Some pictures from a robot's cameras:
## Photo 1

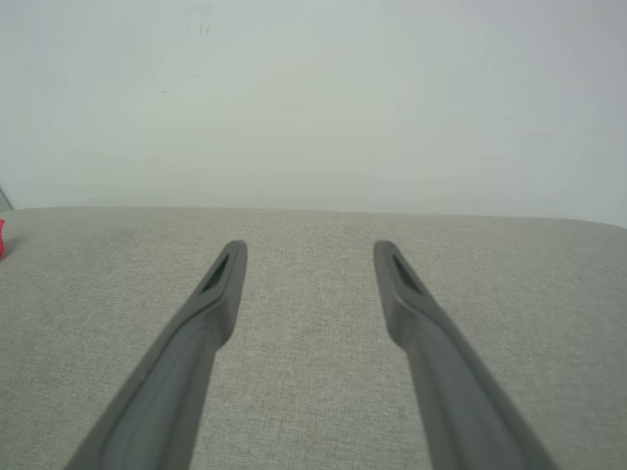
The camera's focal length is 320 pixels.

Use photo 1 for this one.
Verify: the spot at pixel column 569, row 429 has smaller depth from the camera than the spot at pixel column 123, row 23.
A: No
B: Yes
B
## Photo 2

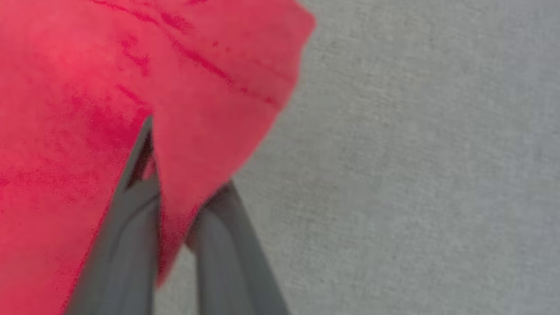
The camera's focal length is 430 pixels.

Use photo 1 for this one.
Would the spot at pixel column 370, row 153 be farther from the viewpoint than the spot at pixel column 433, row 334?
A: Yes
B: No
A
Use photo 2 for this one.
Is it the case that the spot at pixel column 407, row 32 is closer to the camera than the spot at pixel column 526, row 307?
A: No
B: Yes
B
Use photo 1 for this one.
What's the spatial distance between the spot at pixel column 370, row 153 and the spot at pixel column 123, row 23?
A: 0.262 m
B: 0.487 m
B
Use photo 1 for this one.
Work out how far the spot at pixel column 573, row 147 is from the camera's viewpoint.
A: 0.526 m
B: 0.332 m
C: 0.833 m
A
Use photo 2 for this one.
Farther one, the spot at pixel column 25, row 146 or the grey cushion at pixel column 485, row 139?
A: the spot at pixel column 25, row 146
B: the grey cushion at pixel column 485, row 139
B
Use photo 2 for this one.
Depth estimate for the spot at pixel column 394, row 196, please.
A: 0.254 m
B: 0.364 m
A
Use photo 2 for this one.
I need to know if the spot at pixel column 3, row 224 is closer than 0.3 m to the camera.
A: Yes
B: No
A
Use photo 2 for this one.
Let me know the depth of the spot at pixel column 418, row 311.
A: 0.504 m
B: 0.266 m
B
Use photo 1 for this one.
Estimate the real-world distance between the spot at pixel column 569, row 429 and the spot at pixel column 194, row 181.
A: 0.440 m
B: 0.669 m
B
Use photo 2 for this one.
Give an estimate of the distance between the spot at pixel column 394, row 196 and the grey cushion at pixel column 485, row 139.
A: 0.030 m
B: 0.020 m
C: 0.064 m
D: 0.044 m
C
